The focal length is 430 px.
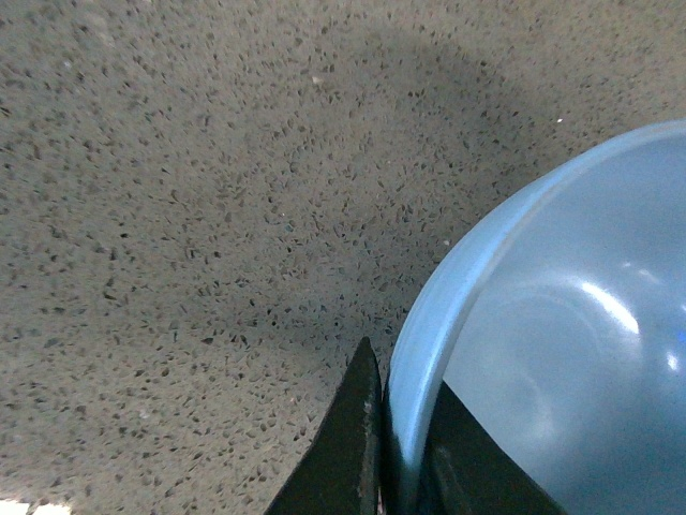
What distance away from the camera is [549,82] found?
0.578 ft

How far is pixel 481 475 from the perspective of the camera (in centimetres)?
6.1

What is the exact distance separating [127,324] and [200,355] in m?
0.023

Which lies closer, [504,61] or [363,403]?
[363,403]

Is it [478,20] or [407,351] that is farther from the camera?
[478,20]

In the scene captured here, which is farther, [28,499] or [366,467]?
[28,499]

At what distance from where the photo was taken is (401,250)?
15.0cm

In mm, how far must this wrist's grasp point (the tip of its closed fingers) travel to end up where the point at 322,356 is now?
43

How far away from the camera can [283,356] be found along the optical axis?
5.41 inches

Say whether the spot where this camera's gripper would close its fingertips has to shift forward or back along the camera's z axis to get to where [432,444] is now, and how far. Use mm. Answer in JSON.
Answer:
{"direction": "back", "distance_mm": 35}

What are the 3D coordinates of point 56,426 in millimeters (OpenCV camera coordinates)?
(-79, 45, 117)

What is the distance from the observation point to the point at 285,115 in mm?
143

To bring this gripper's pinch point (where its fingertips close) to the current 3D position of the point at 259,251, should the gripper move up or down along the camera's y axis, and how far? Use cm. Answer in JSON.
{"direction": "up", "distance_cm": 2.5}

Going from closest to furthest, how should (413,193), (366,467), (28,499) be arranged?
(366,467) → (28,499) → (413,193)

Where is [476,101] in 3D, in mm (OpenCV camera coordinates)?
(52, -63, 165)

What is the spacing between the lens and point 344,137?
14.9 cm

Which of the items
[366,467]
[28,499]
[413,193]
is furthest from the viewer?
[413,193]

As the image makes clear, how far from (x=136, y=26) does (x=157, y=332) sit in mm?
94

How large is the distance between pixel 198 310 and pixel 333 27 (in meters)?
0.109

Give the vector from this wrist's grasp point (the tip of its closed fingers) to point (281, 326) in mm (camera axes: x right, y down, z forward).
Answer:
(-29, -1, 36)

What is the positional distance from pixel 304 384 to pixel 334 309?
26 mm

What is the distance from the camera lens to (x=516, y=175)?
0.165 metres

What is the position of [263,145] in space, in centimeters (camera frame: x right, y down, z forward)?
(-2.6, -3.9, 14.0)

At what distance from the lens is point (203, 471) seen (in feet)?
0.417

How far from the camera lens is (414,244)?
0.497 ft

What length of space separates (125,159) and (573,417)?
16.4 centimetres

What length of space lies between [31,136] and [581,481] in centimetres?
19.6
